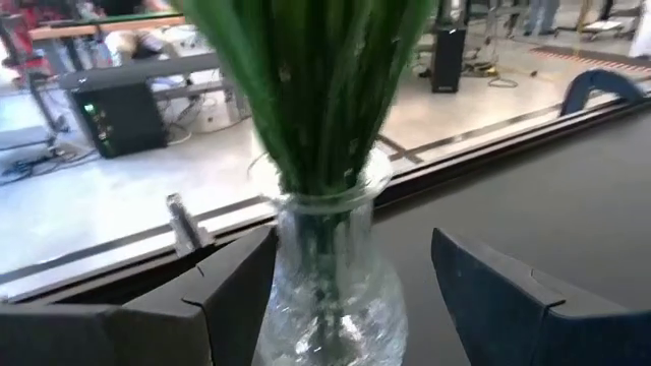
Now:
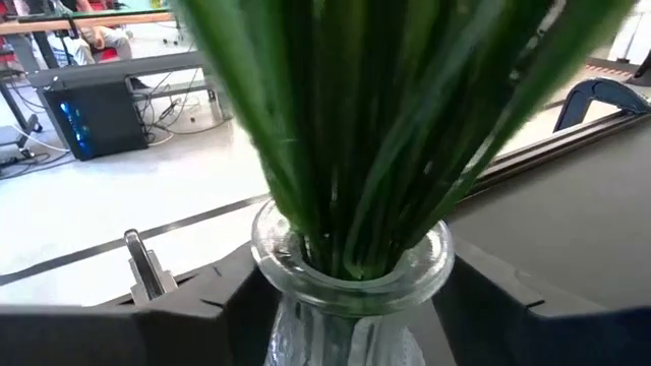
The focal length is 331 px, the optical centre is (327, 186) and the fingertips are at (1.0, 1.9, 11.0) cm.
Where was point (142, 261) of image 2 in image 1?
[185, 218]
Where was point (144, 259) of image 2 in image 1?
[184, 216]
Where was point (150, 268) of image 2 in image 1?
[191, 223]
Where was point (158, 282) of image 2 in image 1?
[195, 233]
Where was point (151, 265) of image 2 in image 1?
[189, 221]
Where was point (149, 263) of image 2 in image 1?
[187, 220]
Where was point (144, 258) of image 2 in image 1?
[184, 216]
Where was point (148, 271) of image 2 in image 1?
[189, 226]
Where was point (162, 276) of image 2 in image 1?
[198, 229]
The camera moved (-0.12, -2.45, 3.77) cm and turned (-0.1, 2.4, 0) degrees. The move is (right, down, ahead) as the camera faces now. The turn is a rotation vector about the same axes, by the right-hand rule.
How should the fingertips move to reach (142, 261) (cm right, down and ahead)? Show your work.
In image 1: (185, 218)
Lens distortion: small
With the camera's turn undone = (185, 218) rotated by (0.1, -2.4, 0) degrees = (168, 218)
Shift in y = 218 − 261 = -43 px
Pixels from centre = 218 − 186 = 32 px
Depth = (focal length × move down − pixels from centre × move ahead) ÷ shift = (331 × (-2.45) − 32 × 3.77) ÷ (-43) = (-810.95 − 120.64) ÷ (-43) = -931.59 ÷ (-43) = 21.7 cm
Right of the camera = (x − centre x) × depth ÷ focal length = (142 − 327) × 21.7 ÷ 331 = -12.1 cm
Down from the camera = (y − centre y) × depth ÷ focal length = (261 − 186) × 21.7 ÷ 331 = 4.9 cm
From the fingertips = (right, down, depth) − fingertips = (-12.1, 4.9, 21.7) − (1.0, 1.9, 11.0) = (-13.1, 3.0, 10.7) cm
Between the fingers? no
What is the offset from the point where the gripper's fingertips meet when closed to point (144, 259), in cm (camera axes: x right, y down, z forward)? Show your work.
In image 1: (184, 216)
Lens distortion: small
With the camera's turn undone = (184, 216) rotated by (0.1, -2.4, 0) degrees = (167, 216)
Shift in y = 216 − 259 = -43 px
Pixels from centre = 216 − 186 = 30 px
Depth = (focal length × move down − pixels from centre × move ahead) ÷ shift = (331 × (-2.45) − 30 × 3.77) ÷ (-43) = (-810.95 − 113.1) ÷ (-43) = -924.05 ÷ (-43) = 21.5 cm
Right of the camera = (x − centre x) × depth ÷ focal length = (144 − 327) × 21.5 ÷ 331 = -11.9 cm
Down from the camera = (y − centre y) × depth ÷ focal length = (259 − 186) × 21.5 ÷ 331 = 4.7 cm
From the fingertips = (right, down, depth) − fingertips = (-11.9, 4.7, 21.5) − (1.0, 1.9, 11.0) = (-12.9, 2.8, 10.5) cm
Between the fingers? no
